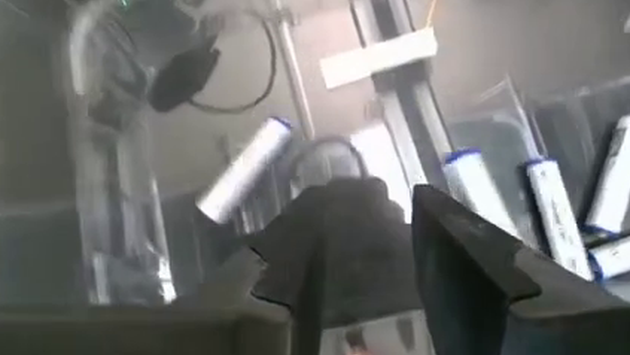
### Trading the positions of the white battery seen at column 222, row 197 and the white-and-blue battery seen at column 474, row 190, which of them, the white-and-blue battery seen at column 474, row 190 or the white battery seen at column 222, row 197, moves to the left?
the white-and-blue battery

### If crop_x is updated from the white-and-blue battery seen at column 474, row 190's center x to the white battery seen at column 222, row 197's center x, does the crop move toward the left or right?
left

